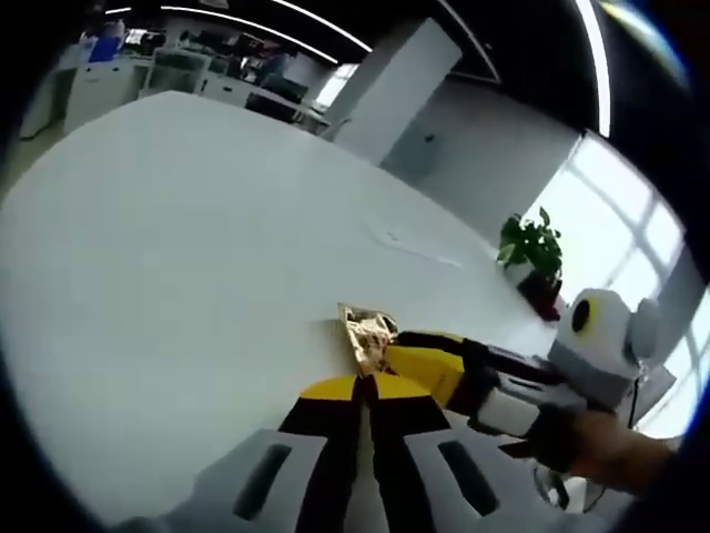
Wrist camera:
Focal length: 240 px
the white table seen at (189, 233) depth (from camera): 126 millimetres
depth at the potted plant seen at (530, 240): 773 millimetres
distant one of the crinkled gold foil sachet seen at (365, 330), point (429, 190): point (429, 190)
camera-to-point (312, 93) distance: 4406 millimetres
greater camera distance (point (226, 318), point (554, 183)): point (554, 183)
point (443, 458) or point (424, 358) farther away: point (424, 358)
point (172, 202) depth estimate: 133 millimetres
